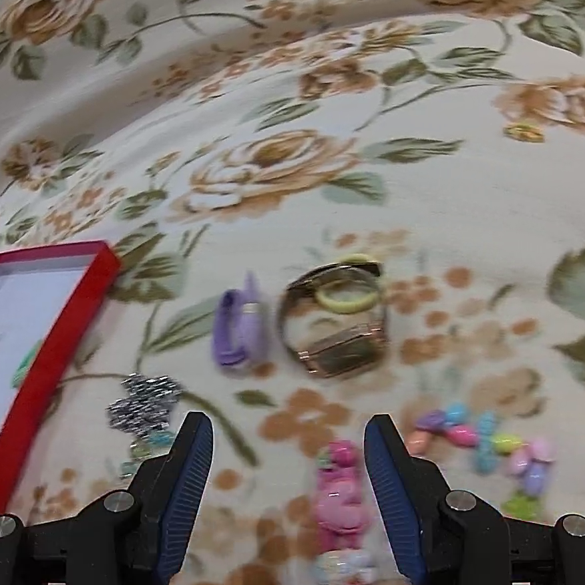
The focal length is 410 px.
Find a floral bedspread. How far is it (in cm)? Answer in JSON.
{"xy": [485, 77], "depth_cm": 31.1}
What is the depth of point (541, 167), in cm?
22.1
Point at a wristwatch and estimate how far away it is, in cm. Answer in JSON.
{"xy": [351, 351], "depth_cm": 19.2}
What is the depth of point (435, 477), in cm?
8.6
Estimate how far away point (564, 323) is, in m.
0.16
